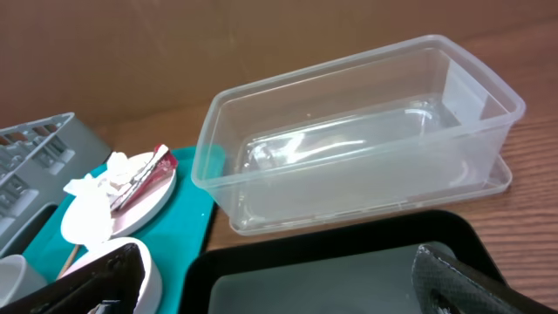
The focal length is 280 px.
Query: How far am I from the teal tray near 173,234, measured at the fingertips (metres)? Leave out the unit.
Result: 0.330
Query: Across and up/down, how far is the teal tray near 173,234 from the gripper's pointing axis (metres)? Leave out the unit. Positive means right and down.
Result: (-0.143, +0.186)
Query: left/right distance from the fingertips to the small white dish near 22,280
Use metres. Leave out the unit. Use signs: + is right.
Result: -0.295
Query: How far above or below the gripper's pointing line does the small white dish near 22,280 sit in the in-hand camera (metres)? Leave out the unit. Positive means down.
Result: +0.195
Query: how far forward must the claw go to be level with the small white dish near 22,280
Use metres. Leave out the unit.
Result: 0.162
